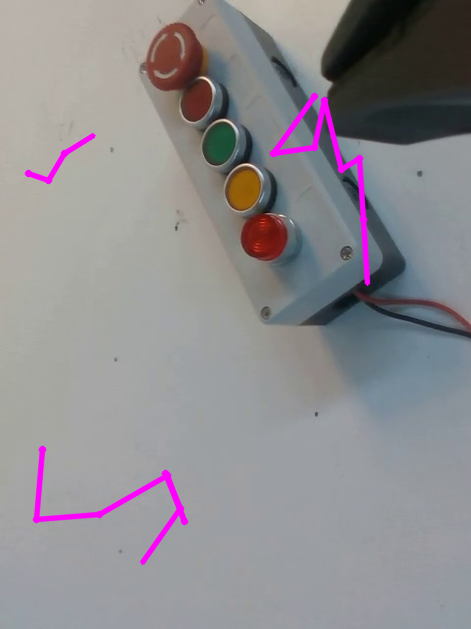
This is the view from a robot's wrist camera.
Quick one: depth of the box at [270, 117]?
Approximately 338 mm.
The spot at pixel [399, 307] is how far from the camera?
Approximately 360 mm.
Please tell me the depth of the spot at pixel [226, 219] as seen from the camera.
Approximately 352 mm.
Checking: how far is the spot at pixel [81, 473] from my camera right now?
Approximately 530 mm.
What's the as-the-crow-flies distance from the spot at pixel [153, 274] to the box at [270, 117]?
Approximately 185 mm.
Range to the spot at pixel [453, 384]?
Approximately 341 mm.
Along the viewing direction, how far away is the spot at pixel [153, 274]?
Approximately 481 mm.
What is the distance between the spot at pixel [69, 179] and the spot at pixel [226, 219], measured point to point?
Approximately 251 mm.
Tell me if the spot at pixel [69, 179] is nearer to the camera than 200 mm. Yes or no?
No.
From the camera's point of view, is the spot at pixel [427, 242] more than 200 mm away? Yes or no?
Yes.
